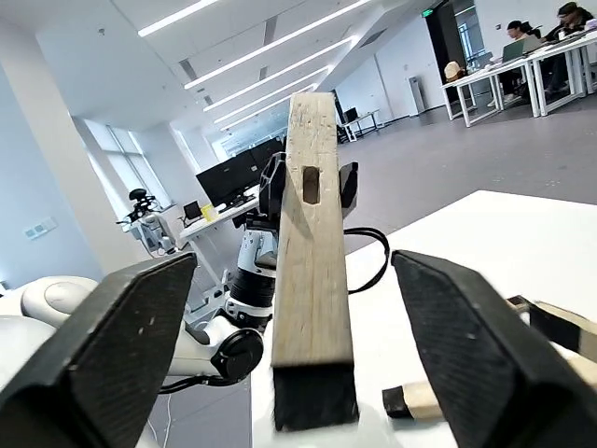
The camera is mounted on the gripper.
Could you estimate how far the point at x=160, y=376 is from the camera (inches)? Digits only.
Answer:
3.1
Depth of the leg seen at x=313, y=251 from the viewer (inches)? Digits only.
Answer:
4.3
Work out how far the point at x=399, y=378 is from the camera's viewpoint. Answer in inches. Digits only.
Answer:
15.1
